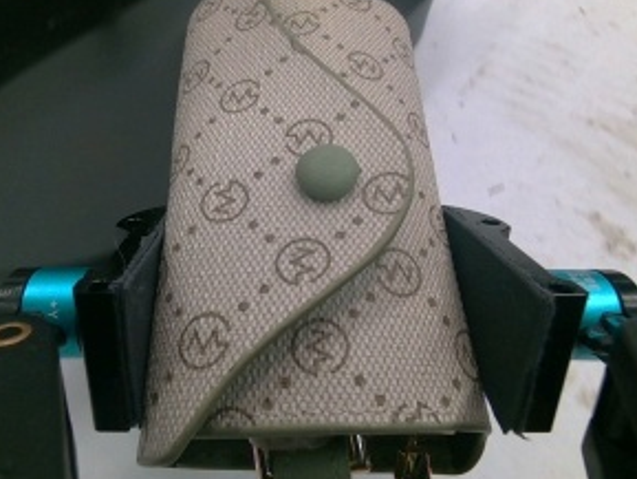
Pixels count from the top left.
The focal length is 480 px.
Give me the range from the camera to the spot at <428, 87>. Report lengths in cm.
23.7

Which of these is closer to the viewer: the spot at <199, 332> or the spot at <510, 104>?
spot at <199, 332>

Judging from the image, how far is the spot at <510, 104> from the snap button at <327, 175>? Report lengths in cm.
19.6

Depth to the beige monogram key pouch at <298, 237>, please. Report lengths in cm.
7.0

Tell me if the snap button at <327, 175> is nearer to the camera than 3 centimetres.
no

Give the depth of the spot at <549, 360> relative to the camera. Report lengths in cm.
7.1

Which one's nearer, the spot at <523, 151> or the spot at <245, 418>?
spot at <245, 418>

